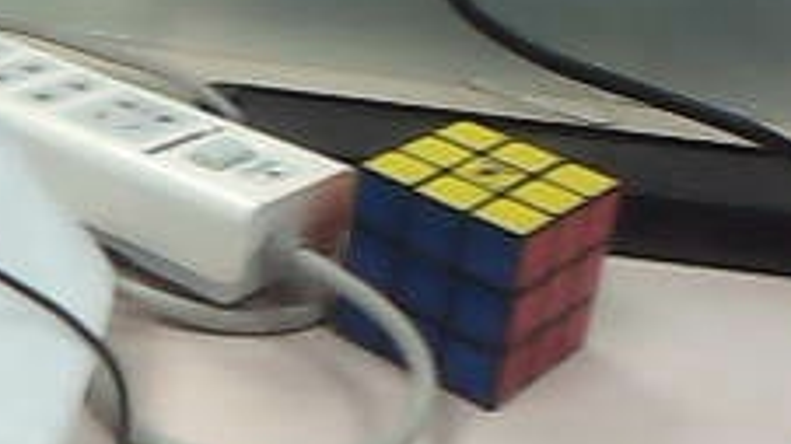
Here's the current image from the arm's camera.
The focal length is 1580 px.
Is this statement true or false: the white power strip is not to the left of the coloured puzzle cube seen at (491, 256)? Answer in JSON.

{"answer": "false"}

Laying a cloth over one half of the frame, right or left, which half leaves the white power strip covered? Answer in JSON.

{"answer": "left"}

